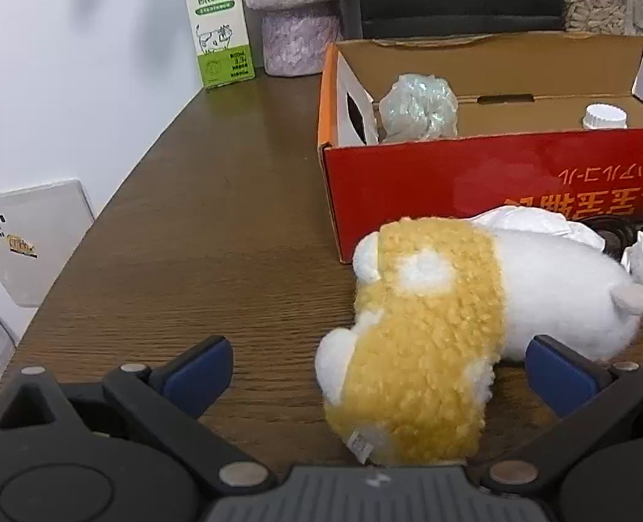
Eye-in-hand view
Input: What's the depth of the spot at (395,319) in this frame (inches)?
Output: 5.9 inches
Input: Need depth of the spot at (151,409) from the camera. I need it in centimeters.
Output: 8.2 centimeters
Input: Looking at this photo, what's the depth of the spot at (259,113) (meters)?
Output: 0.469 meters
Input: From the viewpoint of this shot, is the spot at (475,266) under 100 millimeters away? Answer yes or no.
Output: no
